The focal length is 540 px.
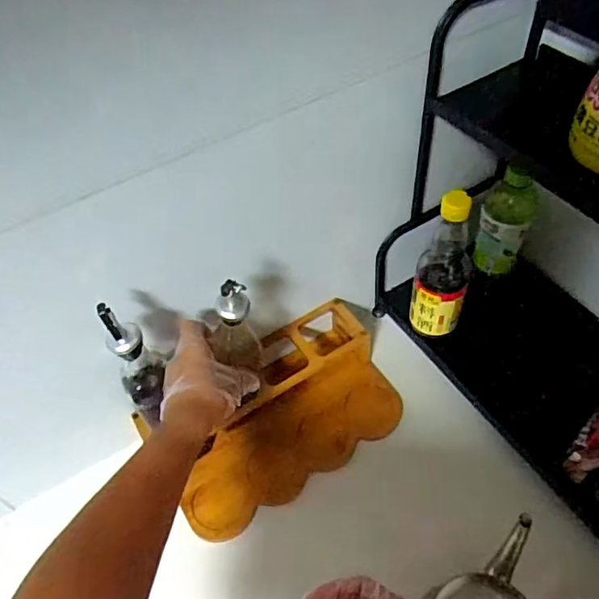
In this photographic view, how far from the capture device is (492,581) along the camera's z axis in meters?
0.486

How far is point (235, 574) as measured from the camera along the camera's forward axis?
2.083 feet

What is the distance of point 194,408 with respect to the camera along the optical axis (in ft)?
1.461

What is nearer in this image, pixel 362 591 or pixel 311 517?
pixel 362 591

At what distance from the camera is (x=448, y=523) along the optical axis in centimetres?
65.3

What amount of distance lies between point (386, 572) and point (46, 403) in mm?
489

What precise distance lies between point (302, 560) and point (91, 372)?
1.268ft

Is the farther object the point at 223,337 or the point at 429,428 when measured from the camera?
the point at 429,428

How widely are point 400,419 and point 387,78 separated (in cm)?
43.6

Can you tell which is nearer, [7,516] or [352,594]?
[352,594]

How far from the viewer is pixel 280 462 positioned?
70.9 centimetres

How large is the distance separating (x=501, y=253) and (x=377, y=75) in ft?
0.996

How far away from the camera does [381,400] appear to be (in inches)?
29.11

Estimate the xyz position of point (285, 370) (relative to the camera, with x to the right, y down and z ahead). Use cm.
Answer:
(-2.1, 10.7, 81.5)

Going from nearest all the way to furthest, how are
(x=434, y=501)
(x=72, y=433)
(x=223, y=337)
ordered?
1. (x=223, y=337)
2. (x=434, y=501)
3. (x=72, y=433)

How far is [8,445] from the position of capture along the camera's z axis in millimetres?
701

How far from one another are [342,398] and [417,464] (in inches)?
5.17

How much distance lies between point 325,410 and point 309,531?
0.156 meters

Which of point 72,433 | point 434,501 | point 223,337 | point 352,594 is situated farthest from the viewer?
point 72,433

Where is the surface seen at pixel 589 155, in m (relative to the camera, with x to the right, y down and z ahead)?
(0.258, -0.128, 0.483)

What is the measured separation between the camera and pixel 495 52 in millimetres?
637

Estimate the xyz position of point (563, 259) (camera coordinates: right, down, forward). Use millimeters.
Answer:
(394, -60, 811)

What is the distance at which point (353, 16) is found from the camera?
0.581 m
